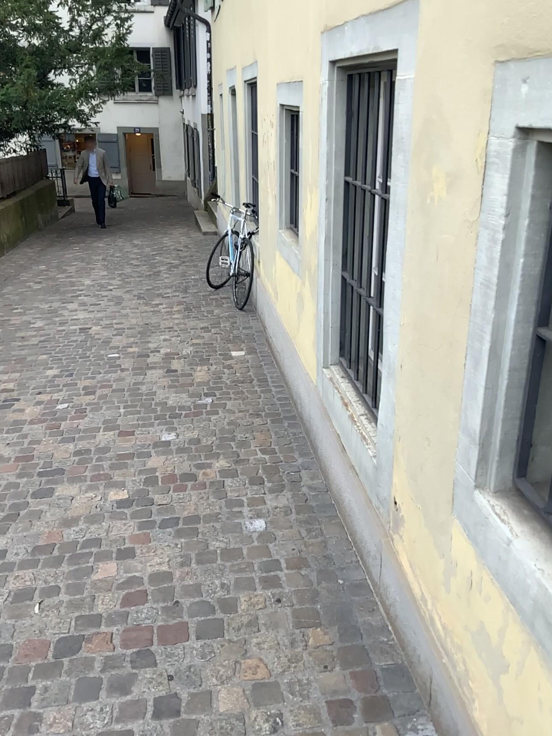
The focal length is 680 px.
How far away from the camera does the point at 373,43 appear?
208 cm

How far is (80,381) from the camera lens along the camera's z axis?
467 cm

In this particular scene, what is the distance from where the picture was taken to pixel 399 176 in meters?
1.90

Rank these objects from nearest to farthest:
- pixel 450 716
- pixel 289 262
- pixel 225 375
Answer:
pixel 450 716, pixel 289 262, pixel 225 375

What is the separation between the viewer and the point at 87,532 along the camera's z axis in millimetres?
2843

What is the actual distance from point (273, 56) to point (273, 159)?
2.20 ft

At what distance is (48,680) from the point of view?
205 centimetres

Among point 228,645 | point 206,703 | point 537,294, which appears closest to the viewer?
point 537,294

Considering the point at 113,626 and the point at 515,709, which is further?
the point at 113,626

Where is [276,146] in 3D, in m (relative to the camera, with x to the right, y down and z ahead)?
(0.01, -1.53, 4.66)

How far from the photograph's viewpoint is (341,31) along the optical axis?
8.13 feet

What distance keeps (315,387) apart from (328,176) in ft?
3.40

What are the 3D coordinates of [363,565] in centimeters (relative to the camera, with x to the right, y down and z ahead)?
(33, 73, 254)

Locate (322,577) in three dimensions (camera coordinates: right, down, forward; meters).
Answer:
(0.17, 0.76, 2.49)

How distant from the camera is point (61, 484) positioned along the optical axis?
3266 mm

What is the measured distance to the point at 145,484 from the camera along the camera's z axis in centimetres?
323

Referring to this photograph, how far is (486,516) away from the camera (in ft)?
4.91

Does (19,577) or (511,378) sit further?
(19,577)

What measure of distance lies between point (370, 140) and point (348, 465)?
1.29m

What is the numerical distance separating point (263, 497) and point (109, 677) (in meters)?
1.16

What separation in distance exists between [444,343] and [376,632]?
1047mm

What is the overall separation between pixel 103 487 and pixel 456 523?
2.03 metres

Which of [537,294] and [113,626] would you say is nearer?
[537,294]
